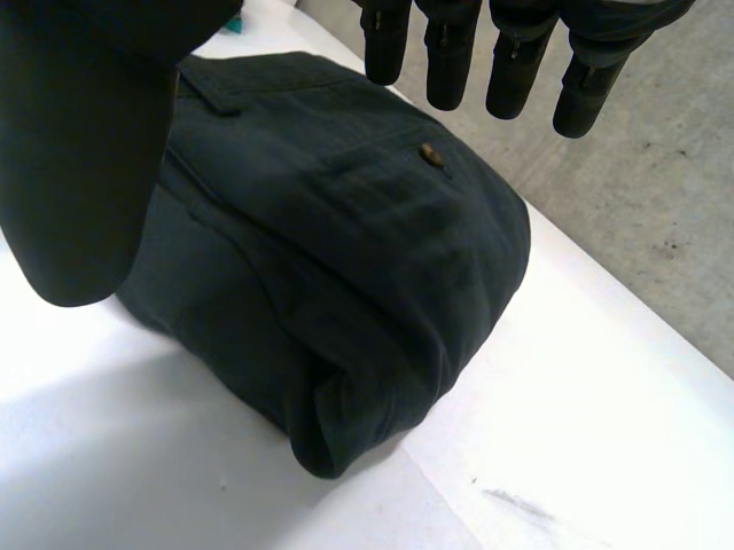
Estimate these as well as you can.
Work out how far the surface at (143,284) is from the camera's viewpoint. ~16.9 cm
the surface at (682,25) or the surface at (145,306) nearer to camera the surface at (145,306)
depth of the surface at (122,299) ~17.8 cm
